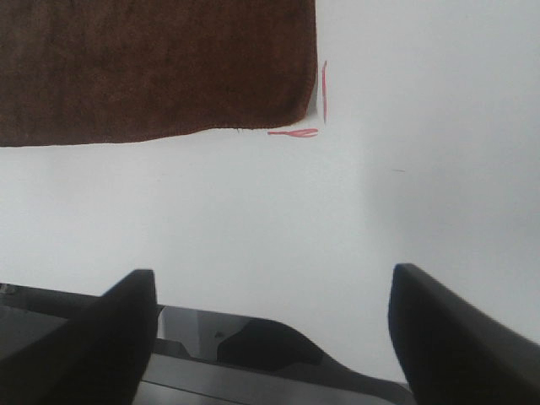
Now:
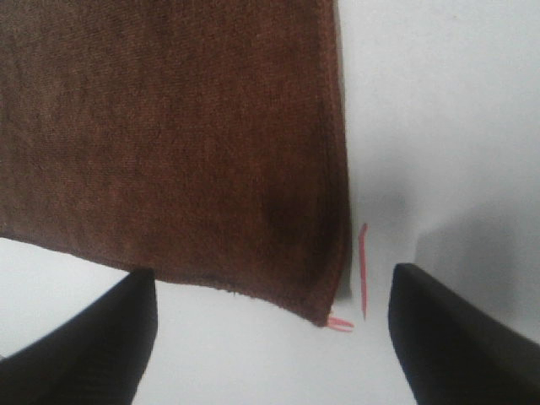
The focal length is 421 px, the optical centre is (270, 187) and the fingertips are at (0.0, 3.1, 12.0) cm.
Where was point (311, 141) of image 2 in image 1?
[295, 12]
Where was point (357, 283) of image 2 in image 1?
[321, 101]
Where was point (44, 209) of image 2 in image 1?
[73, 111]
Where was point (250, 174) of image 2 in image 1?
[254, 43]
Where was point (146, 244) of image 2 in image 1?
[168, 114]
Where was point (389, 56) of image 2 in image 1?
out of view
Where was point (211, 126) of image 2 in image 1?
[229, 16]
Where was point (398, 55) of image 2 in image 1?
out of view
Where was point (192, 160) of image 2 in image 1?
[213, 43]
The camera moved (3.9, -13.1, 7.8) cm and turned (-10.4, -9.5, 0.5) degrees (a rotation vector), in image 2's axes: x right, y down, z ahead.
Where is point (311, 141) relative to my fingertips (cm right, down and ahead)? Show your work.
Match in image 1: (295, 12)
Lens distortion: small
Corrected for the turn = (295, 12) rotated by (10.4, 9.5, -0.5) degrees = (371, -93)
Disparity in y = -93 − 141 = -234 px
Pixels from centre = -93 − 187 = -280 px
Depth = (focal length × move down − pixels from centre × move ahead) / disparity = (421 × (-13.1) − (-280) × 7.8) / (-234) = (-5515.1 − (-2184)) / (-234) = -3331.1 / (-234) = 14.2 cm
Right of the camera = (x − centre x) × depth / focal length = (311 − 270) × 14.2 / 421 = 1.4 cm
Down from the camera = (y − centre y) × depth / focal length = (141 − 187) × 14.2 / 421 = -1.6 cm
From the fingertips = (right, down, depth) − fingertips = (1.4, -1.6, 14.2) − (0.0, 3.1, 12.0) = (1.4, -4.7, 2.2) cm
Is that point where the fingertips would close? no
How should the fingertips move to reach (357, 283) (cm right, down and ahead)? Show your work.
Match in image 1: (321, 101)
Lens distortion: small
Corrected for the turn = (321, 101) rotated by (10.4, 9.5, -0.5) degrees = (398, 12)
Disparity in y = 12 − 283 = -271 px
Pixels from centre = 12 − 187 = -175 px
Depth = (focal length × move down − pixels from centre × move ahead) / disparity = (421 × (-13.1) − (-175) × 7.8) / (-271) = (-5515.1 − (-1365)) / (-271) = -4150.1 / (-271) = 15.3 cm
Right of the camera = (x − centre x) × depth / focal length = (357 − 270) × 15.3 / 421 = 3.2 cm
Down from the camera = (y − centre y) × depth / focal length = (283 − 187) × 15.3 / 421 = 3.5 cm
From the fingertips = (right, down, depth) − fingertips = (3.2, 3.5, 15.3) − (0.0, 3.1, 12.0) = (3.2, 0.4, 3.3) cm
Is that point where the fingertips would close? no
